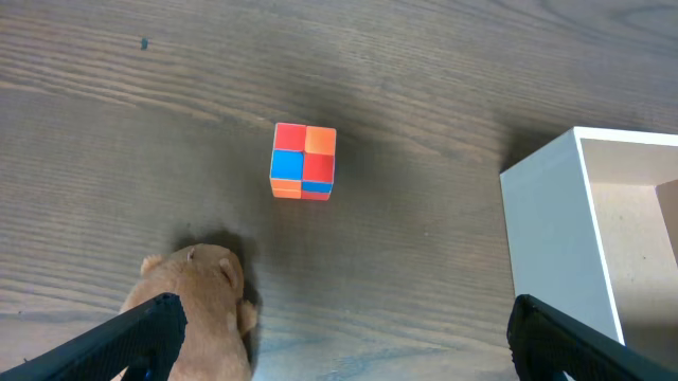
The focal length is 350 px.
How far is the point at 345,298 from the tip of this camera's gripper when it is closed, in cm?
20.7

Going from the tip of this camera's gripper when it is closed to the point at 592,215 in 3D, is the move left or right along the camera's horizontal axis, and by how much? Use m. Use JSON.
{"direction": "right", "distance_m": 0.173}

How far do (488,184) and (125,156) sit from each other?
34.5cm

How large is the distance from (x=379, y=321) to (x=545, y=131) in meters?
0.273

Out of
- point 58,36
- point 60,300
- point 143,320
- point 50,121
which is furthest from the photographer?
point 58,36

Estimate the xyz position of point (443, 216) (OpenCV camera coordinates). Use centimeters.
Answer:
(9.7, 2.4, 32.9)

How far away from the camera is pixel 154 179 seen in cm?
30.3

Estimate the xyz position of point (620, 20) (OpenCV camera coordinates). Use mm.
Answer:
(365, -224, 446)

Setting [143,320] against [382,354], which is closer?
[143,320]

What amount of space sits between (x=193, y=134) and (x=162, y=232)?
0.094 m

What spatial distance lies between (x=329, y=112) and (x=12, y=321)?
12.15 inches

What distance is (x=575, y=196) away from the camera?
0.814 ft

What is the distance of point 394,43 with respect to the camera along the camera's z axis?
385 millimetres

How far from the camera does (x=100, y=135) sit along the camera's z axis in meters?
0.309

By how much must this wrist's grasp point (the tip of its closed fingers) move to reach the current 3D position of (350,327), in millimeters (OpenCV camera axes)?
(8, 80, 192)

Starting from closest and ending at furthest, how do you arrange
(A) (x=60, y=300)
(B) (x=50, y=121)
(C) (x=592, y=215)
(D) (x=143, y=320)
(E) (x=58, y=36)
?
(D) (x=143, y=320)
(C) (x=592, y=215)
(A) (x=60, y=300)
(B) (x=50, y=121)
(E) (x=58, y=36)

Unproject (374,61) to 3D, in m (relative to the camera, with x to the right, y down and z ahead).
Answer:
(0.035, -0.141, 0.374)

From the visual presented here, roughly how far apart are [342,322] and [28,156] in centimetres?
30.7

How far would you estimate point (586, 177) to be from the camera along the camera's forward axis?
24.3 cm

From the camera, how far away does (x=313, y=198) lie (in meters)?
0.310

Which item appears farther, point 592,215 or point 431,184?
point 431,184

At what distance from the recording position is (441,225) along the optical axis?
32.6cm

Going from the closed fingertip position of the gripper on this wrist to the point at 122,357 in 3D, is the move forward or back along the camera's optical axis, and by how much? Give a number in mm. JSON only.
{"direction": "back", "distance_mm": 22}

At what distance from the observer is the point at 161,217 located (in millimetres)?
294

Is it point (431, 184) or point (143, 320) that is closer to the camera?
point (143, 320)

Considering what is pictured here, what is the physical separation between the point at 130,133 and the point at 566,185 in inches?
14.58

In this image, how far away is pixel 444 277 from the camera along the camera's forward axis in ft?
1.020
